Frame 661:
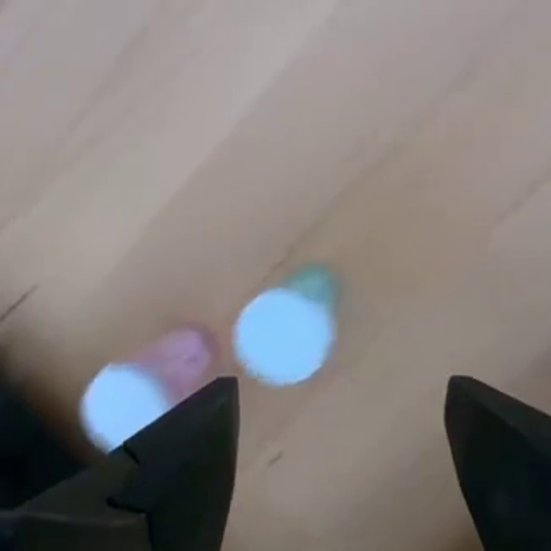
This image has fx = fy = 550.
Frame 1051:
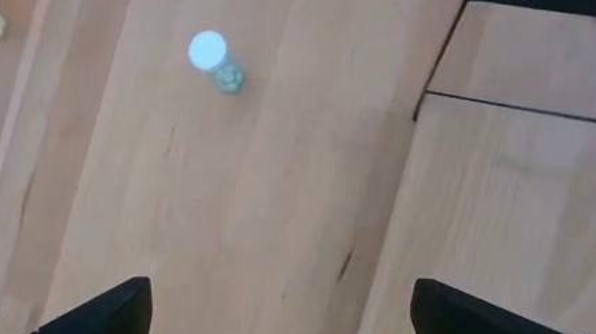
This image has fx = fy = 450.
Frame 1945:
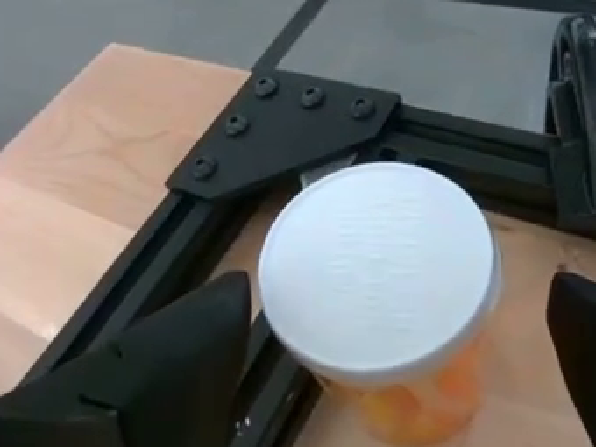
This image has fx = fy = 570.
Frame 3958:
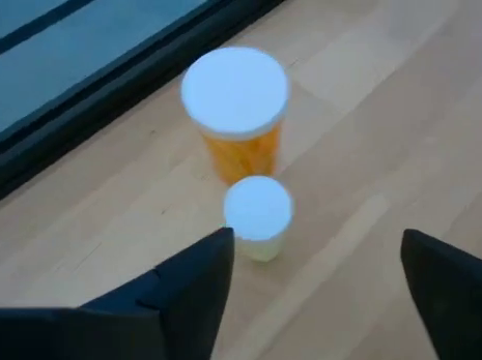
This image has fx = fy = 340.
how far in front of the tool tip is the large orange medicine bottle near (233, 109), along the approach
4.6 centimetres.
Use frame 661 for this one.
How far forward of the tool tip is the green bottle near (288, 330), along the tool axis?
4.5 centimetres.
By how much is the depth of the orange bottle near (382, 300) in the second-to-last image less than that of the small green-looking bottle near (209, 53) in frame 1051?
19.9 centimetres.
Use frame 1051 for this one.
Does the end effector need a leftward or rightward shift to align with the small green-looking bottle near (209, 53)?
Left.
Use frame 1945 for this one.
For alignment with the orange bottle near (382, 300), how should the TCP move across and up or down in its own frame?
Left: 0.3 centimetres, then up: 0.4 centimetres.
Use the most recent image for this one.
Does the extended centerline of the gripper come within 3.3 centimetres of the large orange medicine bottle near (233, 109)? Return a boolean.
False
